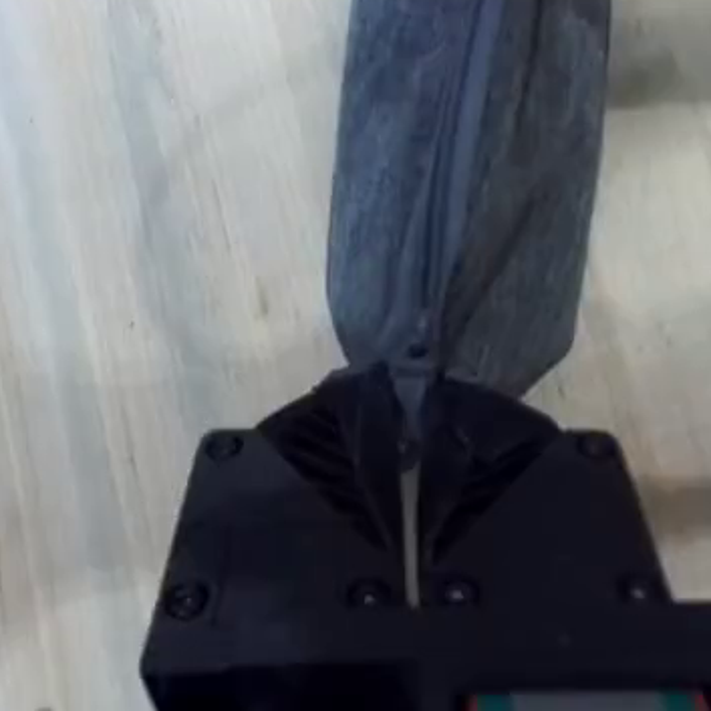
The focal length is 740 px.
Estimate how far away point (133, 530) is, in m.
0.273
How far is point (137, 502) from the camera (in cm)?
27.4
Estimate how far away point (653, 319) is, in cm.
25.2
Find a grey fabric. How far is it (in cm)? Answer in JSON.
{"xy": [474, 75], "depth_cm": 19.8}
